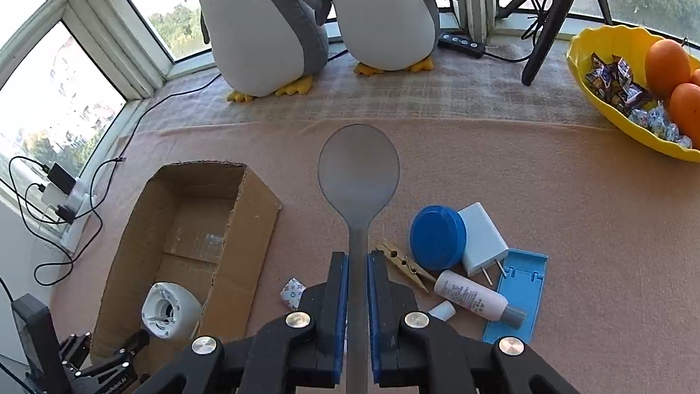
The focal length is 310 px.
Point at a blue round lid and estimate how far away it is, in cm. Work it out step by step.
Pixel: (439, 227)
Opposite edges: (437, 205), (437, 270)
Span in the image = 270 - 205 = 65 px
Physical span: about 4.8 cm
Depth = focal length * physical span / span in the image = 310 * 4.8 / 65 = 22.9 cm
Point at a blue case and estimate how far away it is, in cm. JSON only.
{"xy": [521, 287], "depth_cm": 19.6}
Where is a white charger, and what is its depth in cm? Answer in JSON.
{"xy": [485, 247], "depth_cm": 20.4}
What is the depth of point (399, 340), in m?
0.072
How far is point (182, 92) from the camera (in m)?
0.550
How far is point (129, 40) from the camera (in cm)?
49.5
